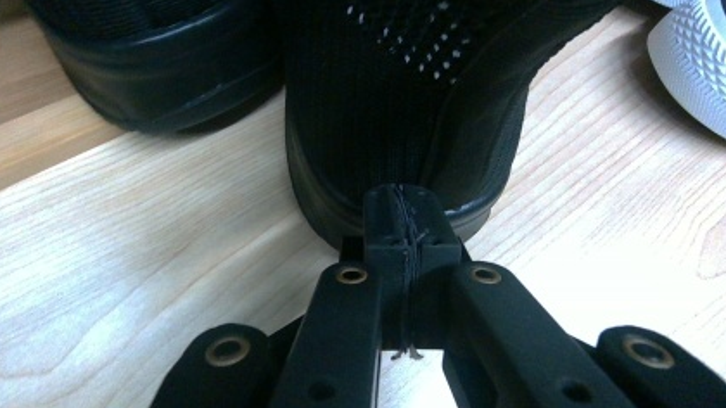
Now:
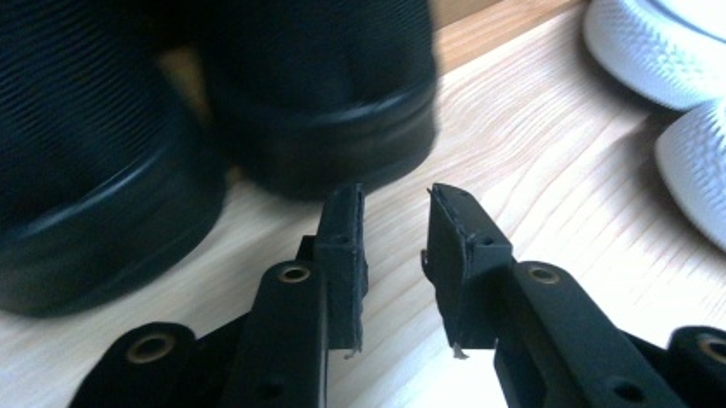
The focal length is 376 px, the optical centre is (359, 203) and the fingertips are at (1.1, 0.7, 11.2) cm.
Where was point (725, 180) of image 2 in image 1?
[702, 58]
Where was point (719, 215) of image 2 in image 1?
[702, 92]
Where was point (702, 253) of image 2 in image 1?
[681, 129]
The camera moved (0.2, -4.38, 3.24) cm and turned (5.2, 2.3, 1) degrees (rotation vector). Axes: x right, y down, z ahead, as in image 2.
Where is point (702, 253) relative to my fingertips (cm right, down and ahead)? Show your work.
Match in image 1: (681, 129)
Lens distortion: small
With the camera's turn undone = (681, 129) rotated by (-5.2, -2.3, -1) degrees = (651, 161)
Shift in y = 161 - 253 = -92 px
Pixels from centre = 161 - 203 = -42 px
Depth = (focal length · move down - pixels from centre · move ahead) / shift = (376 · (-4.38) - (-42) · 3.24) / (-92) = (-1646.88 - (-136.08)) / (-92) = -1510.8 / (-92) = 16.4 cm
Right of the camera ≈ 15.2 cm
Down from the camera ≈ 2.2 cm
Offset = (right, down, depth) - fingertips = (15.2, 2.2, 16.4) - (1.1, 0.7, 11.2) = (14.1, 1.5, 5.2) cm
If I closed now, would that point be between the fingertips? no
